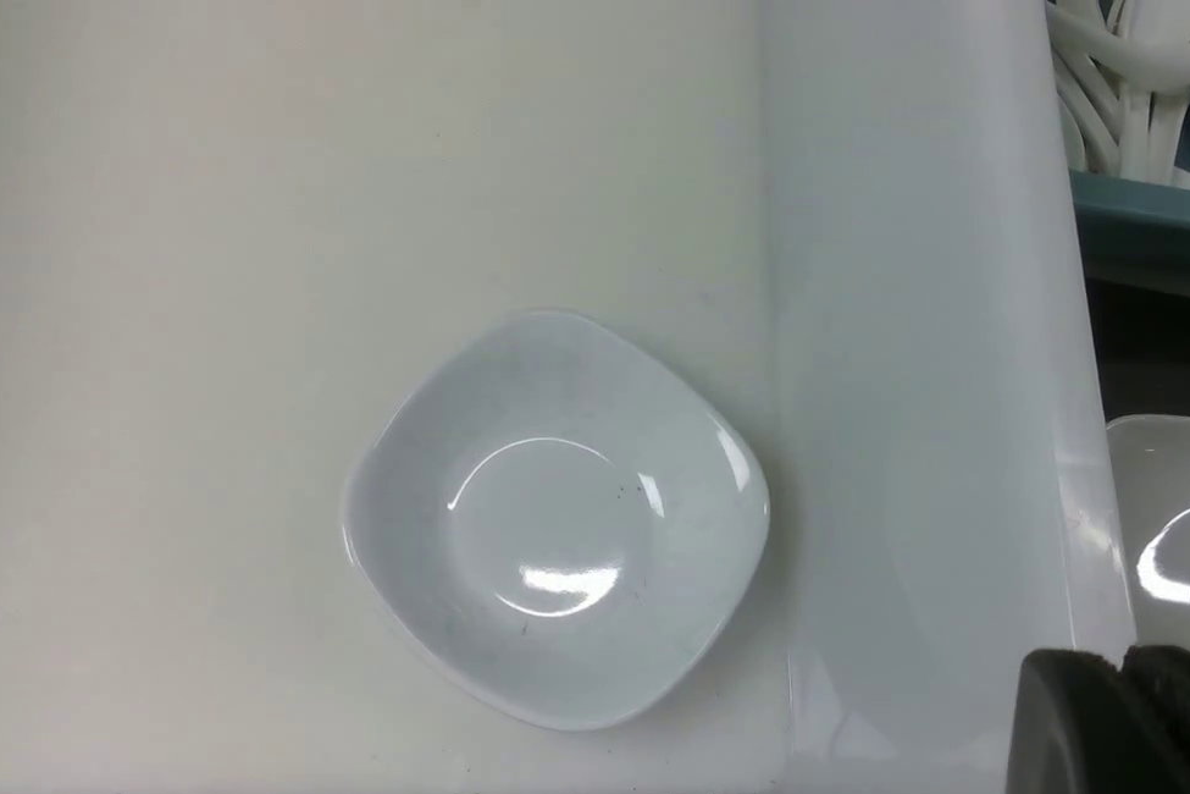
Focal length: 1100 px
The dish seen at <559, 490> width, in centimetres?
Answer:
13.7
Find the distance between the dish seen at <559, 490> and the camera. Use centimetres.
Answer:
39.2
